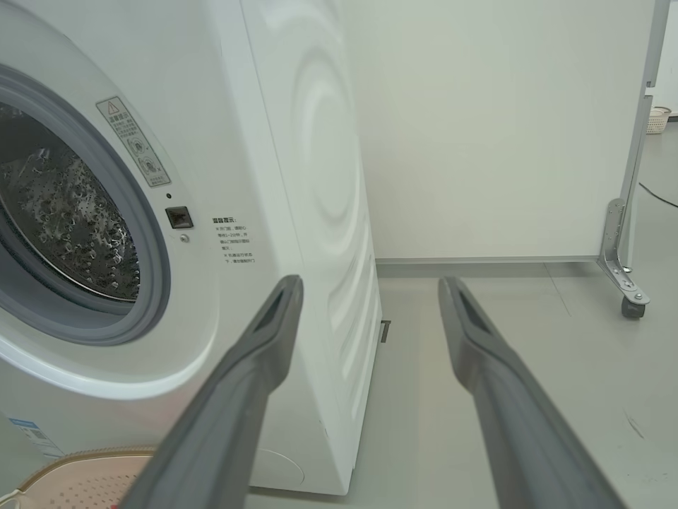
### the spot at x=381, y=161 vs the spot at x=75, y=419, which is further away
spot at x=381, y=161

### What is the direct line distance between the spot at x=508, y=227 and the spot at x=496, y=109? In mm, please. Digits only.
286

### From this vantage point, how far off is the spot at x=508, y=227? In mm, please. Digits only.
881

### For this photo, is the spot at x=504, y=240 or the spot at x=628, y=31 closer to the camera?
spot at x=628, y=31

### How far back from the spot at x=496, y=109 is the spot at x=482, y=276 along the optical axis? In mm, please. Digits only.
234

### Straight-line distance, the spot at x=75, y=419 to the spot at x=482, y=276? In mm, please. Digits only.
972

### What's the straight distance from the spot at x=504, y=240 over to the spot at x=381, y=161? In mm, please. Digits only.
382

